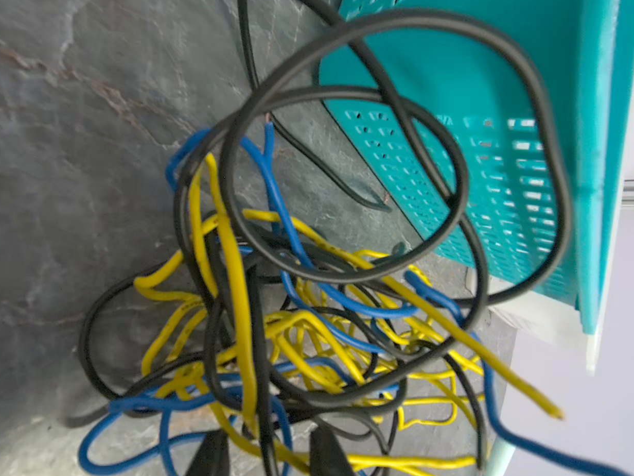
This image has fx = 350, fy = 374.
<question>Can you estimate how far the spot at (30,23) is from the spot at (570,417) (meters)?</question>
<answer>I'd say 0.827 meters.</answer>
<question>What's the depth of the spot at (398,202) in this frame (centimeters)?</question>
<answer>Maybe 24.0 centimeters.</answer>
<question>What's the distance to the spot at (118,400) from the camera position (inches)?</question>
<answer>3.9 inches, roughly.</answer>
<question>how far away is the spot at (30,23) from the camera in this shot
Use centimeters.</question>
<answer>Approximately 8.1 centimeters.</answer>
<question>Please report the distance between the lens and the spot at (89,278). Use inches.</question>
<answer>Approximately 3.8 inches.</answer>
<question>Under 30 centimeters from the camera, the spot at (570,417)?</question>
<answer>No</answer>
